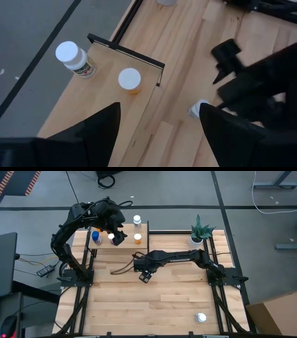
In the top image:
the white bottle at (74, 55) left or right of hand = left
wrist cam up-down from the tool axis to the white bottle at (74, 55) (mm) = 11 up
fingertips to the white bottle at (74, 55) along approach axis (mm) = 188
